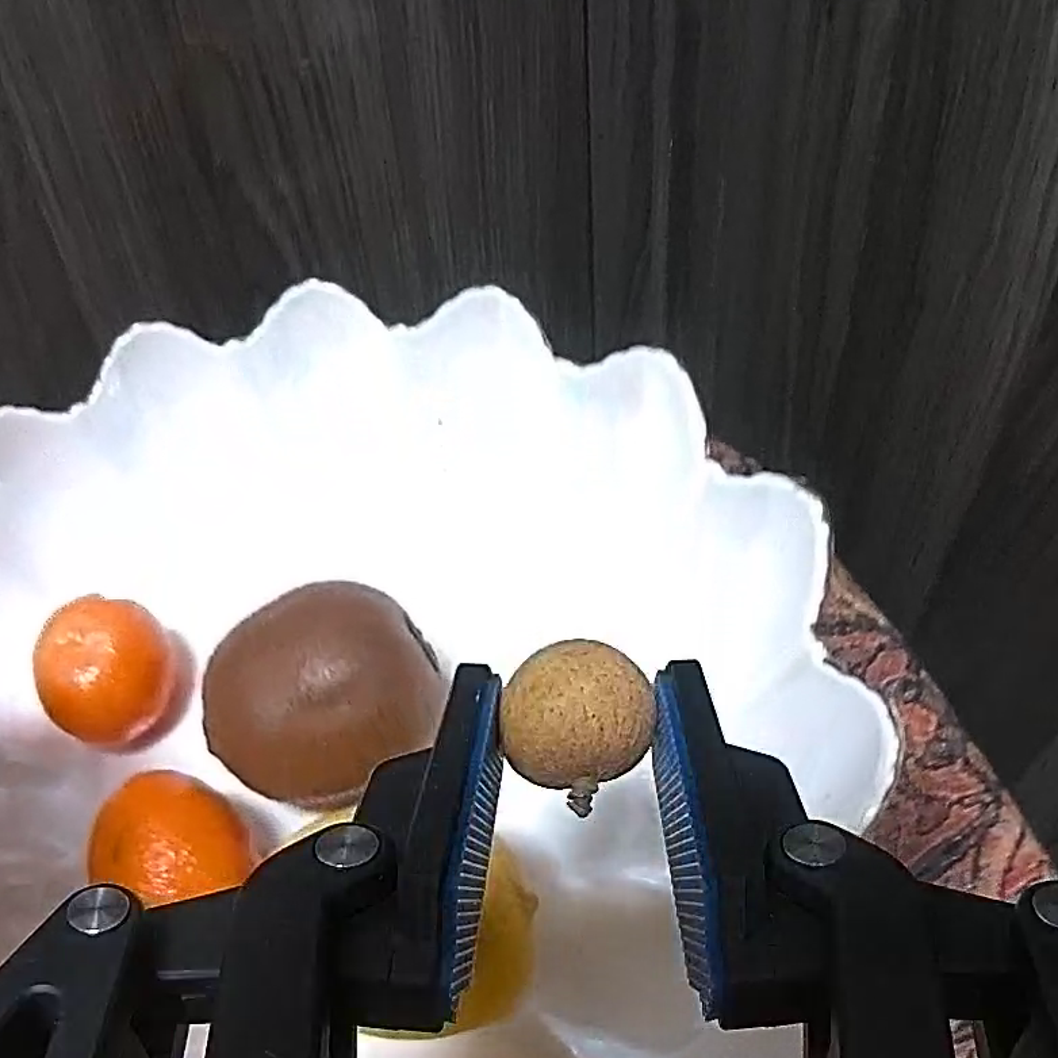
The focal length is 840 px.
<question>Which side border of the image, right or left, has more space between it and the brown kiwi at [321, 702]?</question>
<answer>Right.</answer>
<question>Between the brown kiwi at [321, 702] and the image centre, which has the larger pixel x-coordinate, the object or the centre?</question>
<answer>The centre.</answer>
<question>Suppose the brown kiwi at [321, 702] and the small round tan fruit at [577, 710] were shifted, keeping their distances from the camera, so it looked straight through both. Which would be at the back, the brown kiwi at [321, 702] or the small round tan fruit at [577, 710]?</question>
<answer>The brown kiwi.</answer>
